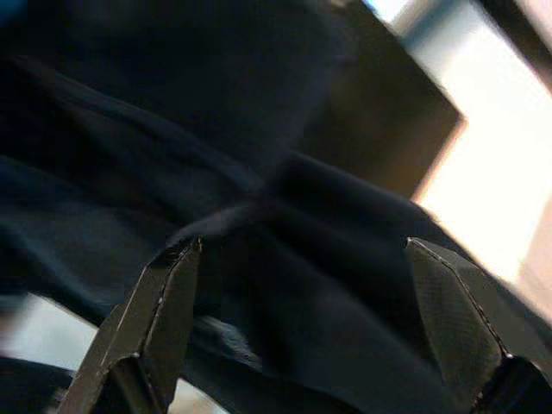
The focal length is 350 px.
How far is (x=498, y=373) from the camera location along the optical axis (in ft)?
0.225

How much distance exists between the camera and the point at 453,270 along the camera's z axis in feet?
0.286

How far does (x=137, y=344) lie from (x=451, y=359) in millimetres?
72

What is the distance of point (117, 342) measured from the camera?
0.069 m

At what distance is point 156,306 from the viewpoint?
76 millimetres

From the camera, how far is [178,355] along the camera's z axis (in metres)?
0.085

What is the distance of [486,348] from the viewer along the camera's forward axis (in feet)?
0.232

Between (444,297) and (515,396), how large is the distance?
2.4cm

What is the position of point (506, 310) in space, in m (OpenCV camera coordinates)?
(0.051, 0.025, 0.076)

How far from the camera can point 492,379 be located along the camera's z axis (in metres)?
0.070

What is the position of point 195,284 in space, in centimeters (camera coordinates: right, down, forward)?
(-2.4, 2.5, 10.4)

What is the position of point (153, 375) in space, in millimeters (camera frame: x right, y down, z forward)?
(-25, 36, 72)

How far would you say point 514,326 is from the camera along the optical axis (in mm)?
71

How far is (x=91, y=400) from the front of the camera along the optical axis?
8.1 cm
